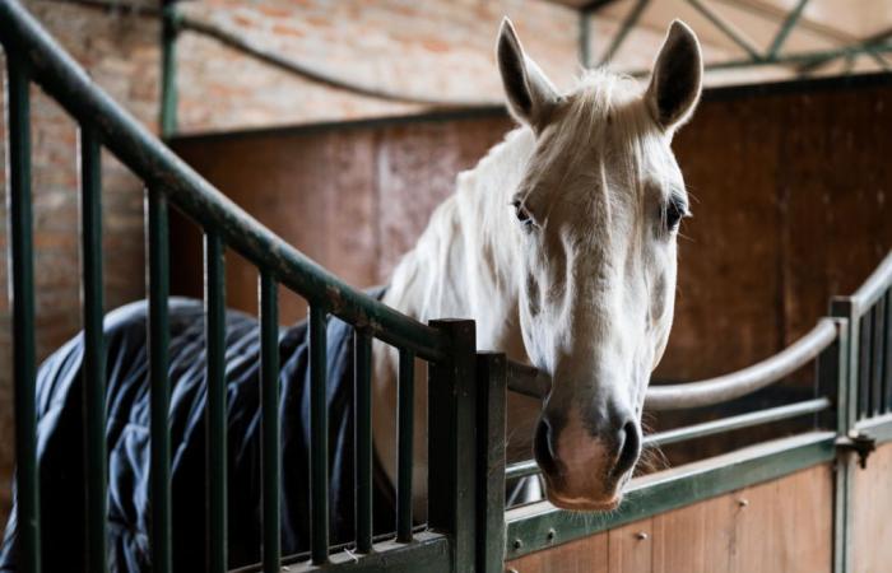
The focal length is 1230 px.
The metal pipe at column 701, row 431 has a depth from the camera of 2.06 m.
The width of the vertical metal bar at column 92, row 346 is 0.02 m.
End to end, the vertical metal bar at column 92, row 346 spans about 0.52 m.
The camera depth at the green metal bar at column 668, row 490 is 1.99 m.
The vector from the vertical metal bar at column 92, row 346 to the green metal bar at column 668, row 490 has a length of 0.98 m.
